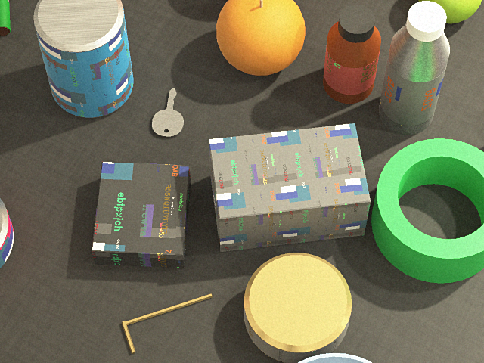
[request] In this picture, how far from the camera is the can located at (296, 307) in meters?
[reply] Approx. 0.958 m.
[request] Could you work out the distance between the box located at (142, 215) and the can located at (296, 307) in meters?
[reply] Approx. 0.151 m.
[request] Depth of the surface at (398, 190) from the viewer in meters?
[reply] Approx. 1.016 m.
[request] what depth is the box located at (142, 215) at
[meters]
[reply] Approx. 1.006 m.
